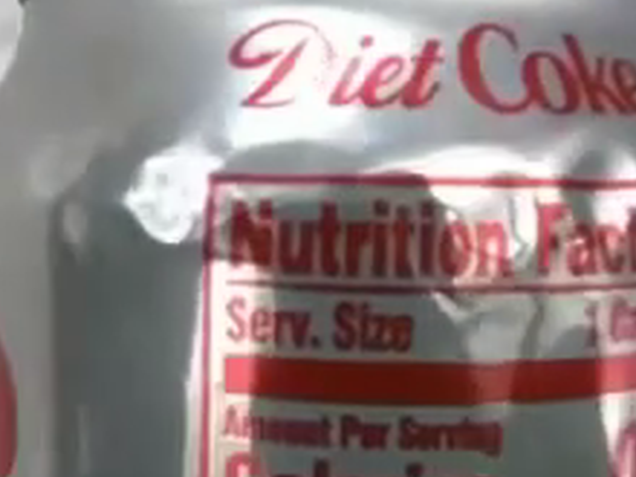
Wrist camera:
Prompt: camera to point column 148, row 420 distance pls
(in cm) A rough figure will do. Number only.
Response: 6

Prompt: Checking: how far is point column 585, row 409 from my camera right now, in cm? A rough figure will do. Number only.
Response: 6

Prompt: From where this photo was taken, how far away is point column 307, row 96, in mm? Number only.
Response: 62

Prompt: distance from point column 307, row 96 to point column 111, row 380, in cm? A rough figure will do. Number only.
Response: 2

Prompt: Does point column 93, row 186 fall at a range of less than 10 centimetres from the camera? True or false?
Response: True

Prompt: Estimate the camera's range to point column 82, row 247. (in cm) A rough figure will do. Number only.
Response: 6

